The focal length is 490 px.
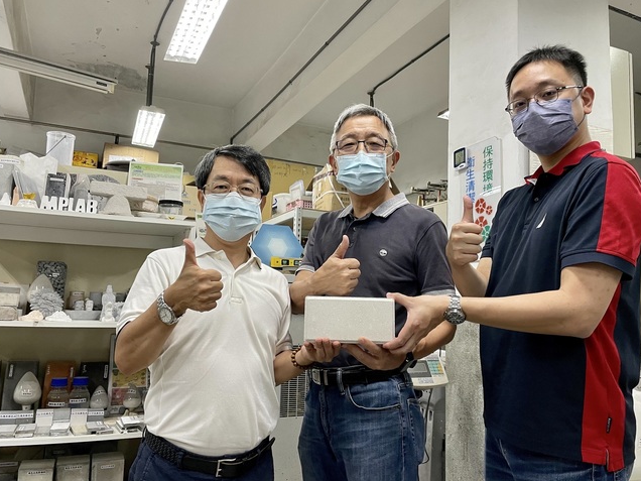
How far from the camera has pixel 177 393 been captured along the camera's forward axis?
124 centimetres

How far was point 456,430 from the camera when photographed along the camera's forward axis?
91.1 inches

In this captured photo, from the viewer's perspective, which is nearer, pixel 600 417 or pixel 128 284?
pixel 600 417

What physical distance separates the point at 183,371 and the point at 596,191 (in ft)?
3.43

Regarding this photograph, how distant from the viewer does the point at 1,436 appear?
7.35 ft

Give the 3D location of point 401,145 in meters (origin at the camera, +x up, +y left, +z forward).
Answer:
(1.34, -1.14, 6.92)

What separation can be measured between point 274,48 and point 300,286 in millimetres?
4422

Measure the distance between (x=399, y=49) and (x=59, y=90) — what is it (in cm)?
427

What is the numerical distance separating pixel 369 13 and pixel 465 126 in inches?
67.5

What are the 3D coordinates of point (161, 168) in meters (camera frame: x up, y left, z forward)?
(0.47, 1.04, 3.21)

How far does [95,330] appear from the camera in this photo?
2.83 metres

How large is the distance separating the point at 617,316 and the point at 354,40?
3366mm

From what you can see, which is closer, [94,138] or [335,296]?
[335,296]

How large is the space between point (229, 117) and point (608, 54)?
5521 millimetres

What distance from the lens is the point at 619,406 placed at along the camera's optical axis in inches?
41.1

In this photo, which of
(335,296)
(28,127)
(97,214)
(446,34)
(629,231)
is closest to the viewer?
(629,231)

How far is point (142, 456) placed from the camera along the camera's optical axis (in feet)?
4.19

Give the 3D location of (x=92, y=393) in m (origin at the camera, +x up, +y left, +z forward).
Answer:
(-0.84, 1.25, 2.68)

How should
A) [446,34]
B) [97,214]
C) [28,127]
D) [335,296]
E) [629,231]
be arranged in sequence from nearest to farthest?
[629,231], [335,296], [97,214], [446,34], [28,127]

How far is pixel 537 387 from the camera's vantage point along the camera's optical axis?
3.61 feet

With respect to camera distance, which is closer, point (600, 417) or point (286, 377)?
point (600, 417)

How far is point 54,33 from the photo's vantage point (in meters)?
5.13

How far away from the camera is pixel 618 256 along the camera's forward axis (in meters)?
0.98
